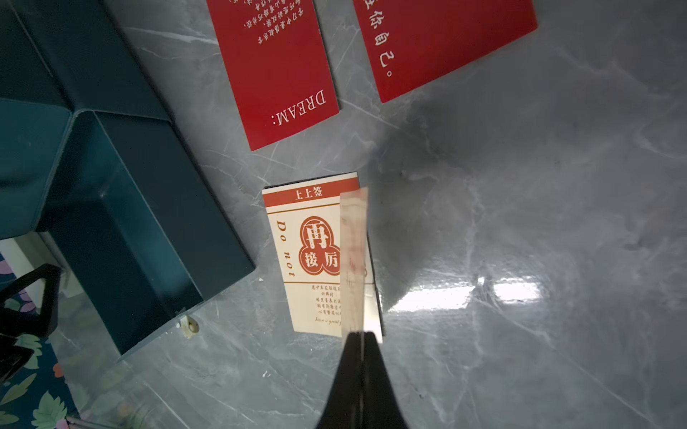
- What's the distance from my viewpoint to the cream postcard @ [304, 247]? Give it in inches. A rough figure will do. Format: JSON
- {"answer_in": 9}
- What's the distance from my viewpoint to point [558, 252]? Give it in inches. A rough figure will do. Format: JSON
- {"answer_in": 6}
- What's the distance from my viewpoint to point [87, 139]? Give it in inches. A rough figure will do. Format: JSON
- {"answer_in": 9}
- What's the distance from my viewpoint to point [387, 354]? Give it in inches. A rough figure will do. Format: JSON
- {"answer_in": 8}
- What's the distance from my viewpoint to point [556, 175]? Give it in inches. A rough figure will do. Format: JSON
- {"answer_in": 6}
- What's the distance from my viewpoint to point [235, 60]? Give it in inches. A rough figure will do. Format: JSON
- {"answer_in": 9}
